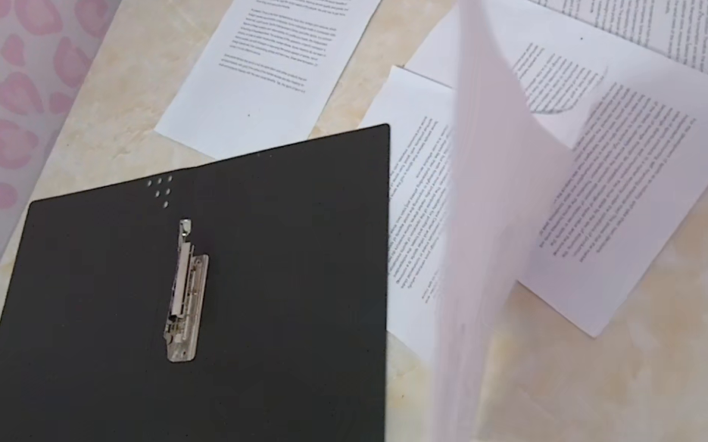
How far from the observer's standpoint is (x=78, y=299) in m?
0.61

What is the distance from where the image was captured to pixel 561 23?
45.6cm

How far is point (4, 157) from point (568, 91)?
0.74 meters

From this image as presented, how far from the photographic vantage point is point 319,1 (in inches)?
24.21

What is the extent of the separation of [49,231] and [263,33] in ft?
1.11

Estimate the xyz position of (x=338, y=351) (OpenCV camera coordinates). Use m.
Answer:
(-0.010, 0.105, 0.439)

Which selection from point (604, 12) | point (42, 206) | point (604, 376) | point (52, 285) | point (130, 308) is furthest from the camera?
point (42, 206)

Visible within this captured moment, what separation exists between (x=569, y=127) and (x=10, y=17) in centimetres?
74.8

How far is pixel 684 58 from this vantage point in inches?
15.40

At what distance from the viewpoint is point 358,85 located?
1.777 ft

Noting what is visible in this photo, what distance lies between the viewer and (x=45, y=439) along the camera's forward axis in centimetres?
55.4

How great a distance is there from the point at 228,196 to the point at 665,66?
43.2 centimetres

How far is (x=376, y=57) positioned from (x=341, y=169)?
12.5 centimetres

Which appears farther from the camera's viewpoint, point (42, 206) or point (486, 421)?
point (42, 206)

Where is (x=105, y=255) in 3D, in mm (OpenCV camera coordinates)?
(-268, 38, 613)

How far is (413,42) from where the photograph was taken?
529 mm

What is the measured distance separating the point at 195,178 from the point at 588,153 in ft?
1.35

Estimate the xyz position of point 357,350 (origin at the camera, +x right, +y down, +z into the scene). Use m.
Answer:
(0.006, 0.103, 0.431)

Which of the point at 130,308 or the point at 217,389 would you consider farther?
the point at 130,308

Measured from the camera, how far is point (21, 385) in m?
0.60

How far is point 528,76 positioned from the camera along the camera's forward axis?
453 mm

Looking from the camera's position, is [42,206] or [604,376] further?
[42,206]

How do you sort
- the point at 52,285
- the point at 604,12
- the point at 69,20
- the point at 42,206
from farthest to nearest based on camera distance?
the point at 69,20 > the point at 42,206 > the point at 52,285 > the point at 604,12
